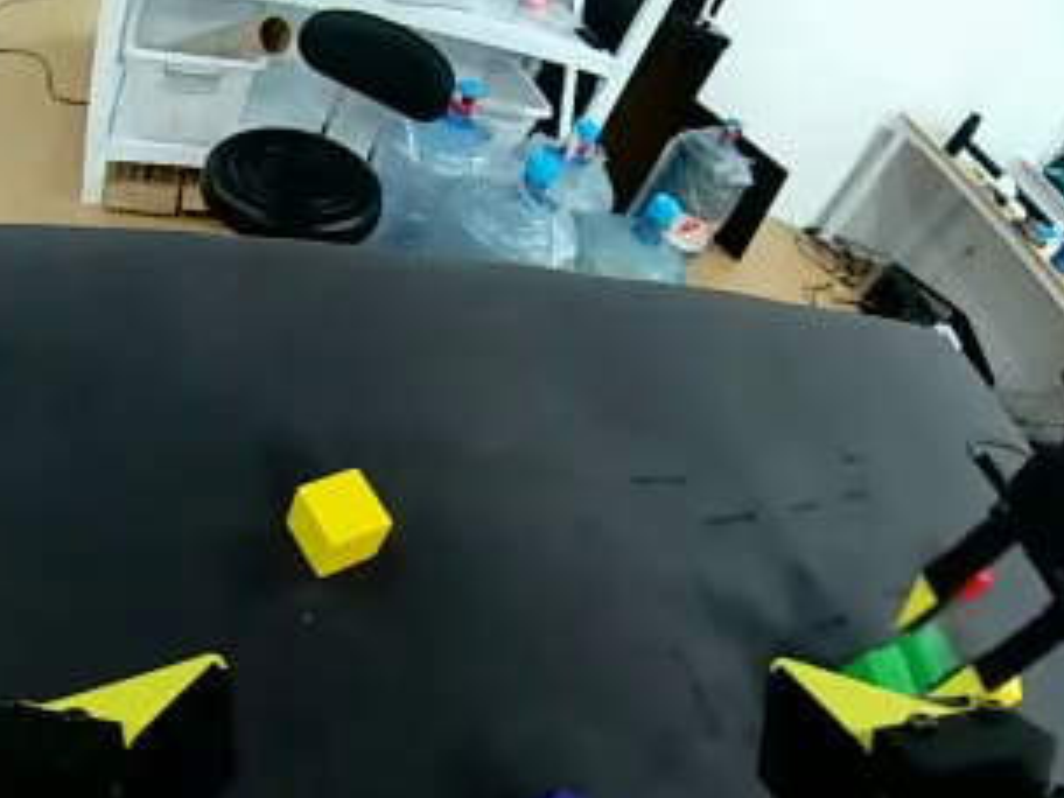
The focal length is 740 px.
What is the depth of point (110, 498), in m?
0.28
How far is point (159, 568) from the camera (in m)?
0.27
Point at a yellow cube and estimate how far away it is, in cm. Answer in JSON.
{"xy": [341, 523], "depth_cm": 29.1}
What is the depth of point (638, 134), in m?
1.90
